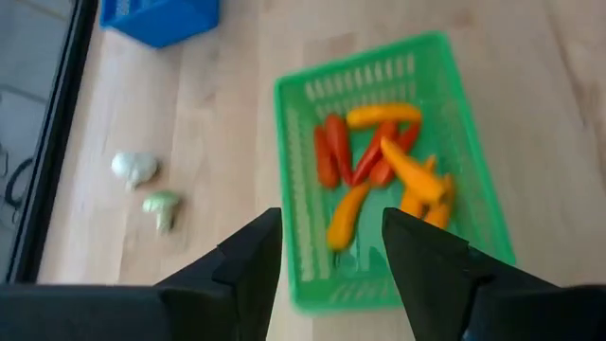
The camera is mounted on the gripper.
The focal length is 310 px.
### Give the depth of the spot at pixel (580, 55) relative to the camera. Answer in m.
0.206

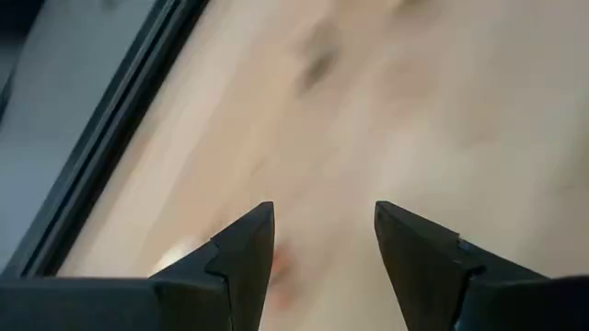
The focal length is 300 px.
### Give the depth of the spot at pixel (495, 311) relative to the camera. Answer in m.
0.050

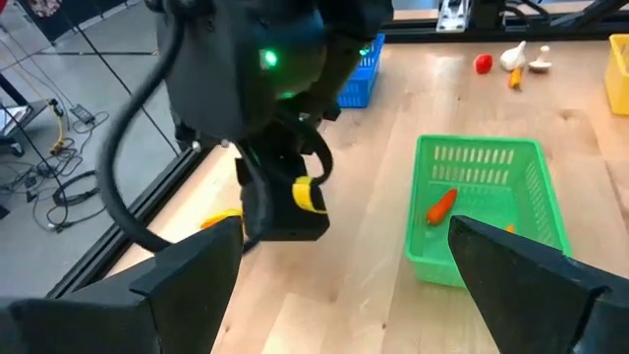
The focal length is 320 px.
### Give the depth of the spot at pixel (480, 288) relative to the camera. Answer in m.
0.090

